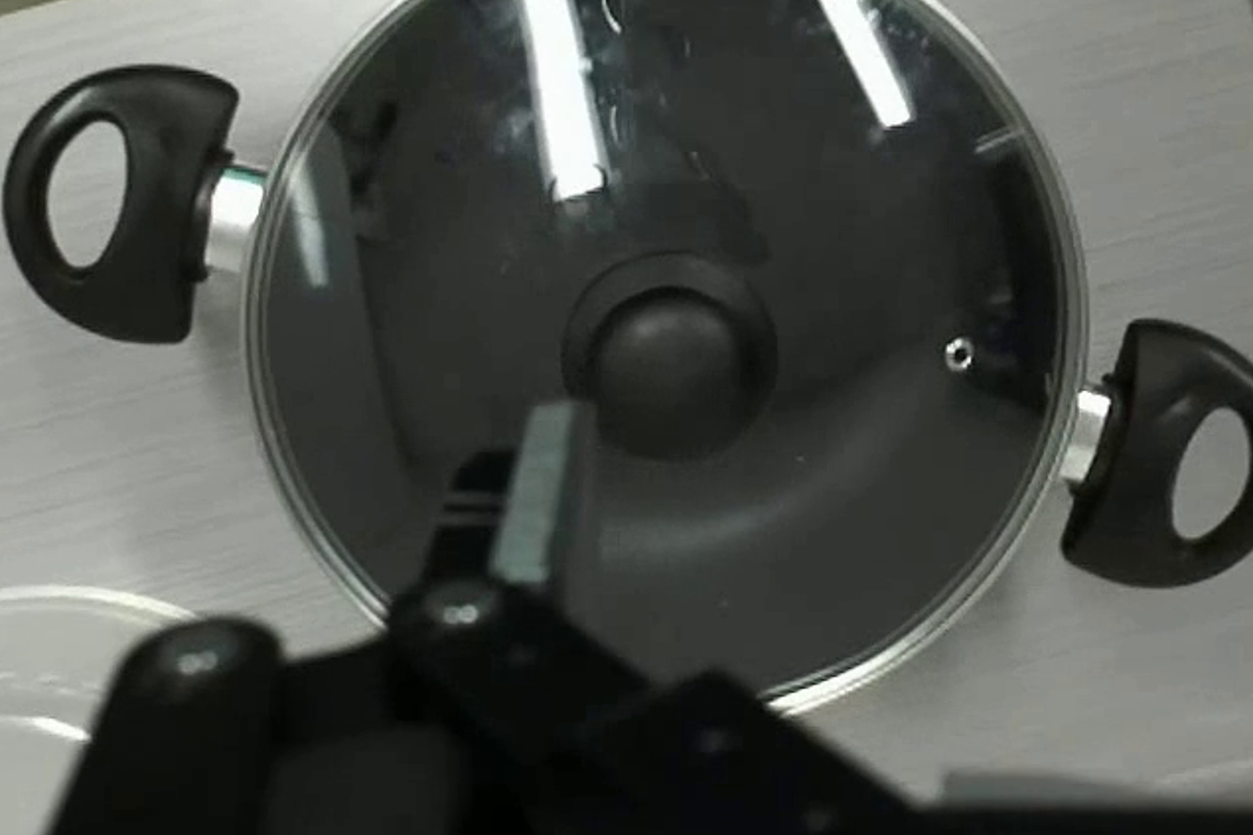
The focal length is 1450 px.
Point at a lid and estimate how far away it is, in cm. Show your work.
Location: (663, 178)
Edge pixels: (268, 193), (1068, 386)
Size in the image = √((1068 - 268)² + (386 - 193)²) = 823 px
Actual size ≈ 24.7 cm
Distance = focal length × actual size / size in the image = 1450 × 24.7 / 823 = 43.5 cm
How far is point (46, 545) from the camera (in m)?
0.56
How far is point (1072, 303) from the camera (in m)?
0.43
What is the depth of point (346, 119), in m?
0.43
